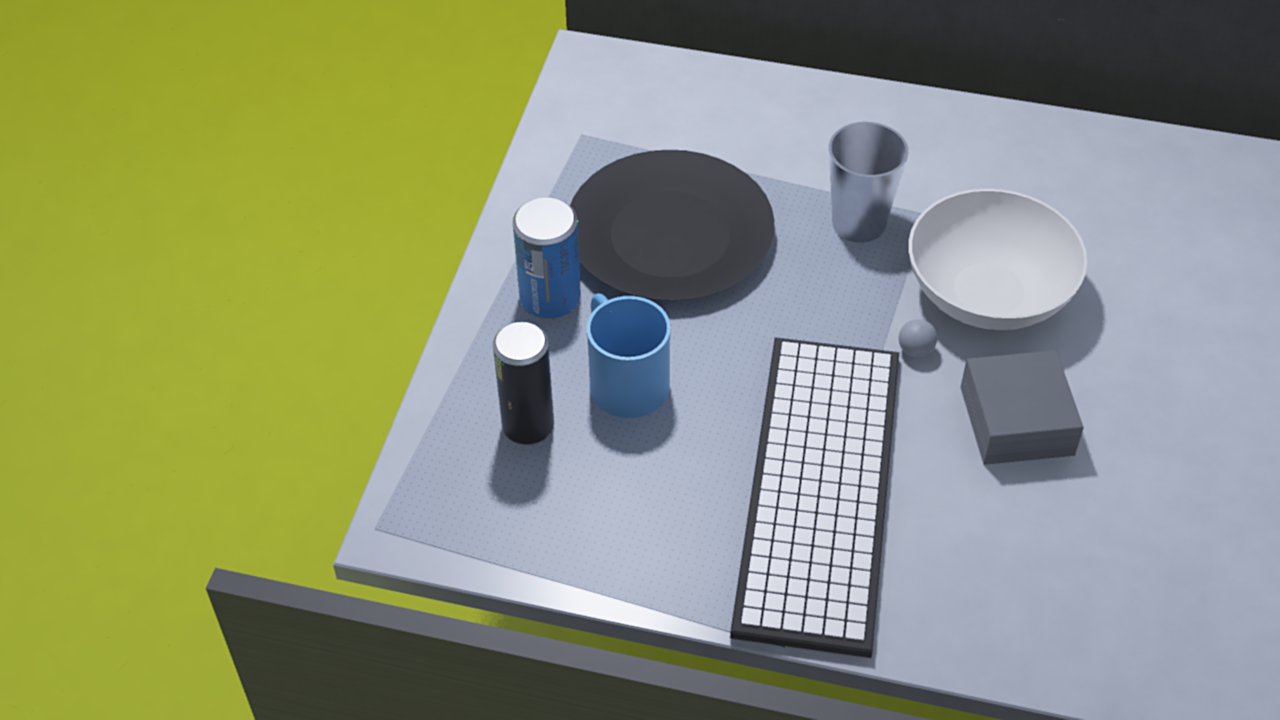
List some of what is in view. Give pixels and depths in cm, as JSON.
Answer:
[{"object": "can", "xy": [524, 383], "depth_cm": 165.1}, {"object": "bowl", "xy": [996, 258], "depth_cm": 188.2}]

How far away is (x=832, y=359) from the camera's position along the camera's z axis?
5.830 ft

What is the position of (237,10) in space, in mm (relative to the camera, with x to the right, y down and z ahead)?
(-787, -684, 3387)

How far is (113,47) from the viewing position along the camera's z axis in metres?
3.32

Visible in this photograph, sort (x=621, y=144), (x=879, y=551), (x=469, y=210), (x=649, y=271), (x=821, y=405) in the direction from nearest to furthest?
(x=879, y=551), (x=821, y=405), (x=649, y=271), (x=621, y=144), (x=469, y=210)

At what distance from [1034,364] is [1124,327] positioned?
0.15m

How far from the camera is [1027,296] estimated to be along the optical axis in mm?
1848

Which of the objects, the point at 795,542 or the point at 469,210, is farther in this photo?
the point at 469,210

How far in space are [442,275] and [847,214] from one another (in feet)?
3.95

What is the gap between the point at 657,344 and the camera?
1.76 m

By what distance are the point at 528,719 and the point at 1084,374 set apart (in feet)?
2.37

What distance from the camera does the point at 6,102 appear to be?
10.571 feet

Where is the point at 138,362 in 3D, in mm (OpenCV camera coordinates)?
(-817, 4, 2820)

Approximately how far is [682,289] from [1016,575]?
1.531 ft

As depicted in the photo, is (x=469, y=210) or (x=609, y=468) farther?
(x=469, y=210)

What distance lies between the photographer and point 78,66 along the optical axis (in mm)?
3285

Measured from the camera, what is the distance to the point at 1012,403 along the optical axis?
170.1 centimetres

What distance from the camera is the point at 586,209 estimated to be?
1917 mm
